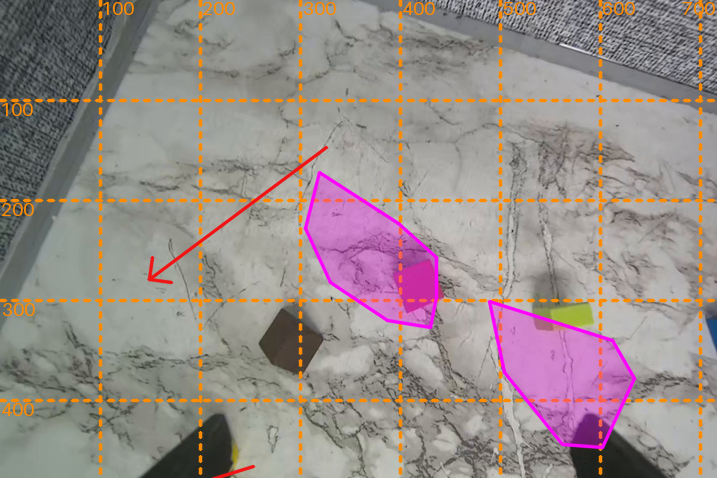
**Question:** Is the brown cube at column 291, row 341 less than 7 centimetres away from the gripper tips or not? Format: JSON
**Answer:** {"estimate": false}

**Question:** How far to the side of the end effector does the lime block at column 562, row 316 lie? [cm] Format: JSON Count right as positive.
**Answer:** {"right_cm": 12}

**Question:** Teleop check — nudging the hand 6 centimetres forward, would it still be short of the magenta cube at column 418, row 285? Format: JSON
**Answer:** {"estimate": true}

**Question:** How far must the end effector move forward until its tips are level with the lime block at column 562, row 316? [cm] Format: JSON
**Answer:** {"estimate_cm": 13}

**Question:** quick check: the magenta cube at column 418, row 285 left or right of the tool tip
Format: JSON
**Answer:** {"estimate": "right"}

